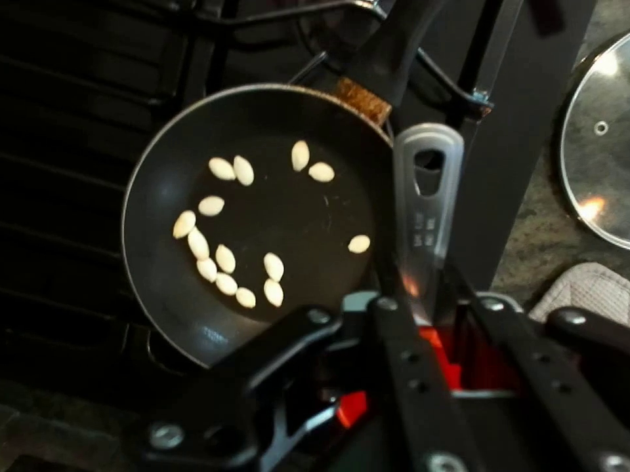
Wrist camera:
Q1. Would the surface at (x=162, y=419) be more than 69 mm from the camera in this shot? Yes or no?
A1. Yes.

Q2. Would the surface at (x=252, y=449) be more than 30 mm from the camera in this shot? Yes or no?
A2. Yes.

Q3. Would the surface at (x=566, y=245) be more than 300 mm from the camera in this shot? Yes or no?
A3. Yes.

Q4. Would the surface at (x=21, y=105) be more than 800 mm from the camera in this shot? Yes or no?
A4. No.

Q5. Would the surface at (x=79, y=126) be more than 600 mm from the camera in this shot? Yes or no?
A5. No.

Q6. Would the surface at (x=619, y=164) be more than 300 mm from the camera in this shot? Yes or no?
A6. Yes.

